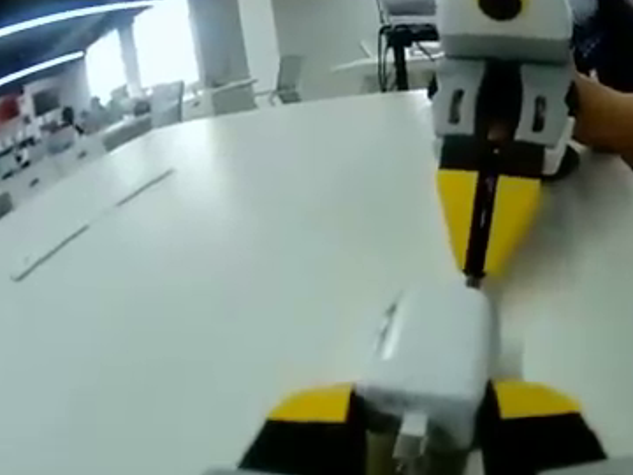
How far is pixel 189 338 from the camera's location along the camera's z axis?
0.189 metres

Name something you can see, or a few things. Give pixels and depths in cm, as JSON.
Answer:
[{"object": "white table", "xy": [160, 301], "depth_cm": 22.7}, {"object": "white charger", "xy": [429, 358], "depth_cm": 9.2}]

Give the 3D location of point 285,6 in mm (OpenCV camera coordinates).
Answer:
(-631, -3226, 4577)

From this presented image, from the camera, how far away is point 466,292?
0.361ft

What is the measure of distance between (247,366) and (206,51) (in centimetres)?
473.4

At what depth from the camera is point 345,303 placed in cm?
18.6

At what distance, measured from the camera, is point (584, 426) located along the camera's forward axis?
6.4 cm

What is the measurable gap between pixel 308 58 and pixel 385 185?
5124 millimetres

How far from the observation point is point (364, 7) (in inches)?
163.47

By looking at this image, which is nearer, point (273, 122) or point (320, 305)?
point (320, 305)

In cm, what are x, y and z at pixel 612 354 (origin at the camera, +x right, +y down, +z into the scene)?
(11.2, 5.0, 10.7)

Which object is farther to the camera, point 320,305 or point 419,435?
point 320,305

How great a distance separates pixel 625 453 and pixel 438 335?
78mm

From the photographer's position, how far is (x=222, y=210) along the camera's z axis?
1.117 feet

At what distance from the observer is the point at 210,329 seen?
19.2 cm

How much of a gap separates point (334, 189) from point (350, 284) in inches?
5.47

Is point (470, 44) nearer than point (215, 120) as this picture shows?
Yes

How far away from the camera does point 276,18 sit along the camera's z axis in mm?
4711
